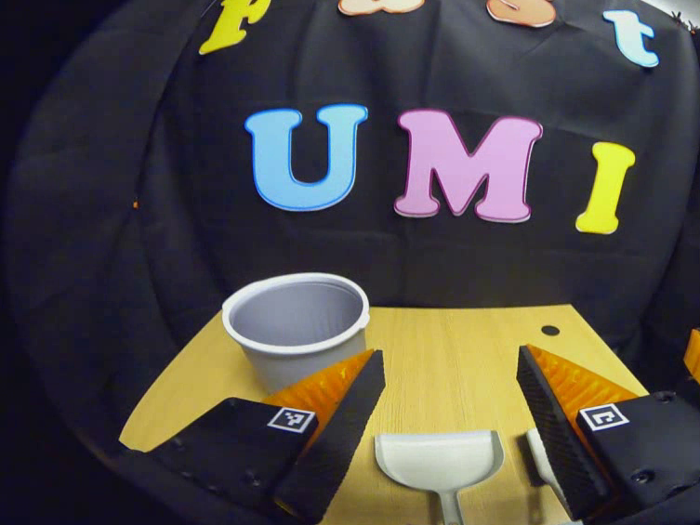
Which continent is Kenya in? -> Africa.
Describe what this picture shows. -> A gripper with black and orange fingers reaches over a light wooden table holding a pale bucket and a white dustpan, with colorful letters on a black cloth behind it.
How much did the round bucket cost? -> I can't tell the bucket's price from the photo.
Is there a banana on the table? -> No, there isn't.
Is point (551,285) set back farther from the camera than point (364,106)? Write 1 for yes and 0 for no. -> 1
